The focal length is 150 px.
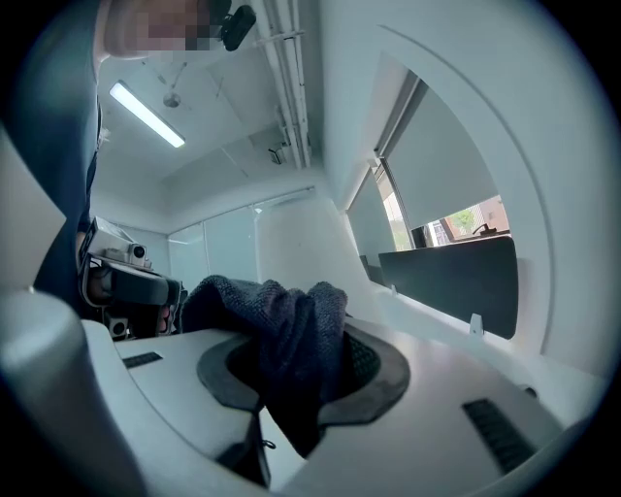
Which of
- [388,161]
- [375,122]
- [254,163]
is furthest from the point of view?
[254,163]

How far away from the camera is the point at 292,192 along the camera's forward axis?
2.63m

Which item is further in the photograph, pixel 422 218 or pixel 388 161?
pixel 388 161

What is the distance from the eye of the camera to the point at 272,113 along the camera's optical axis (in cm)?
203.3

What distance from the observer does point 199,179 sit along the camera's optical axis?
8.865 feet

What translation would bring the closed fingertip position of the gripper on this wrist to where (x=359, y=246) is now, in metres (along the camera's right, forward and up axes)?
(0.761, 2.030, 0.053)

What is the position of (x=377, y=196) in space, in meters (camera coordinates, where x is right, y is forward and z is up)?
(0.577, 1.134, 0.417)

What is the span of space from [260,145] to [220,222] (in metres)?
1.81

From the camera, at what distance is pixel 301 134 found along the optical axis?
1.80m

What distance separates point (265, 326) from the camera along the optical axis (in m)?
0.07

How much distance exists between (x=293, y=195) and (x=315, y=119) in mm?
1382

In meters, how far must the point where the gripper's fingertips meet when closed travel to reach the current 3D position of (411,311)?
0.68

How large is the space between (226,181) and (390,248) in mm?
3173

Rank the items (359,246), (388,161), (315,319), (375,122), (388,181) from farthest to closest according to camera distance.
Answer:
1. (359,246)
2. (388,181)
3. (388,161)
4. (375,122)
5. (315,319)

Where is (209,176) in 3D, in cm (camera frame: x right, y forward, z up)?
(-221.3, 269.1, 154.6)

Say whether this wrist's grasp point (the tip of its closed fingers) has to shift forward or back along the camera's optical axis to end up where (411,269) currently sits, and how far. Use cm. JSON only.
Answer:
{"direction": "forward", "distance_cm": 47.4}

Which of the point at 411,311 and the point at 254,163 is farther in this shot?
the point at 254,163

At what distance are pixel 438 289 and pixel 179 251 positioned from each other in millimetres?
4141

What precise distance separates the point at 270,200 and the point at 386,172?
2162mm

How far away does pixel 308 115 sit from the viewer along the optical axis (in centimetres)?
189.3

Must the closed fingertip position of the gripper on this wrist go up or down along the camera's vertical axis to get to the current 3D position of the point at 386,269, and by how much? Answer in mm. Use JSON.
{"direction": "down", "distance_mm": 97}

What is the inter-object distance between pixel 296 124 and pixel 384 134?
1.44 metres

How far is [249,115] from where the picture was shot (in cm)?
197.6

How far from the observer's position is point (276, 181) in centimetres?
265.1

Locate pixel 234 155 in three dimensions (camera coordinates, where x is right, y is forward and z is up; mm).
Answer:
(-1593, 2630, 1920)

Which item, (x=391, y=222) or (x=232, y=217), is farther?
(x=232, y=217)

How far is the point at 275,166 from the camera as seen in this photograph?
2.65 metres
